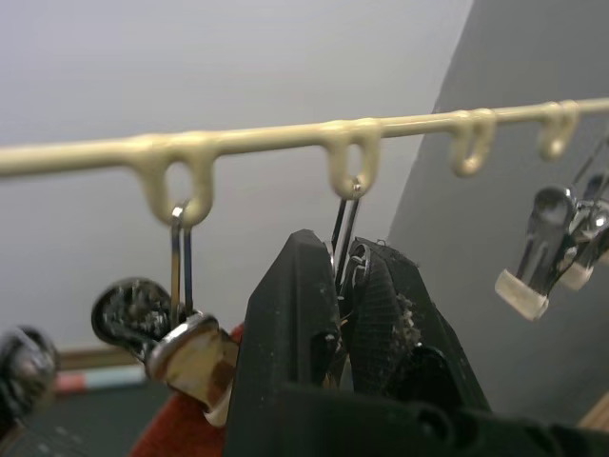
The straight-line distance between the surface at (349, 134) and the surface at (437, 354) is 6.1 centimeters.
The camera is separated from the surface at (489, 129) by 12.5 centimeters.
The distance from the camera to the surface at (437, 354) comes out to 6.2 centimeters.
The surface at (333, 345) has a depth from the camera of 6.2 centimeters.
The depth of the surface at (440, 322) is 6.8 centimeters.
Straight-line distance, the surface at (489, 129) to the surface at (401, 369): 9.6 centimeters.
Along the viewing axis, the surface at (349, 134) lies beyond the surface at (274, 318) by 3.5 centimeters.
